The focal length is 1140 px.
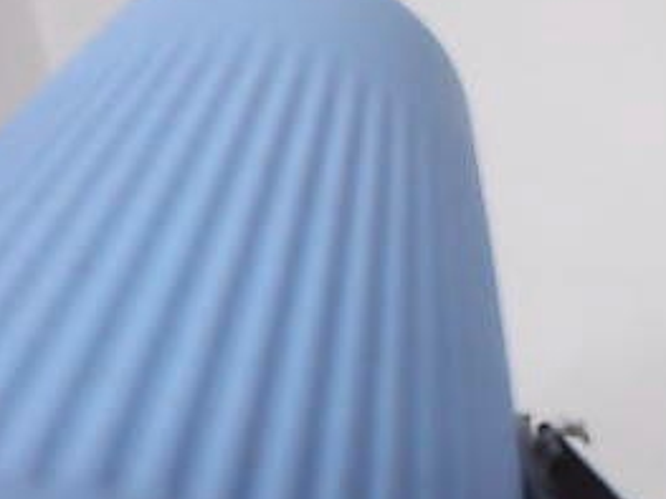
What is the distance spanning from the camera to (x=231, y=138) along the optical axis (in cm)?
11.9

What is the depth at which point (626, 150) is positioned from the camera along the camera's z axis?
86.6cm

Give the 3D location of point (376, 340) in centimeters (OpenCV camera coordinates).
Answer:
(0.4, 0.8, 10.3)

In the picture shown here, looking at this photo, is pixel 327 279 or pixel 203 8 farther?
pixel 203 8

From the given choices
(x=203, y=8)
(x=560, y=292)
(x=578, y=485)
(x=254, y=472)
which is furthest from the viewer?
(x=560, y=292)

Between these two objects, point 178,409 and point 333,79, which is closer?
point 178,409

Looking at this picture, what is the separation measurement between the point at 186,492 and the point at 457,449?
0.092ft

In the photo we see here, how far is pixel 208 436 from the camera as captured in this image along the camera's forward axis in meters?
0.087

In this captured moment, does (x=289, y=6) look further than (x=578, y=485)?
Yes

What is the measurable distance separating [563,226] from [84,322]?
868 mm

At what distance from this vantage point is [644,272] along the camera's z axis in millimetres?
893

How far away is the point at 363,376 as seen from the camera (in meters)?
0.099

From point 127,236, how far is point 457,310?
0.033 m

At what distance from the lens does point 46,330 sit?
3.66 inches

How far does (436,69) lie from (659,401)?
32.61 inches

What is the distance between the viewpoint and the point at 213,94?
12.5 cm

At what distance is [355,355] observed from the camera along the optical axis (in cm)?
10.0

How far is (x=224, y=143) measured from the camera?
118 mm

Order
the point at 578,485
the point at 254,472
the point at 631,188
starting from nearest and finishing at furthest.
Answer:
the point at 254,472
the point at 578,485
the point at 631,188

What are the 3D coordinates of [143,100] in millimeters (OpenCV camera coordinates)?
(-20, -16, 124)

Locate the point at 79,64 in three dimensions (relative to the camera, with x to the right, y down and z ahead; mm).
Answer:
(-29, -22, 142)

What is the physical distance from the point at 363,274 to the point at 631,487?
3.066 ft
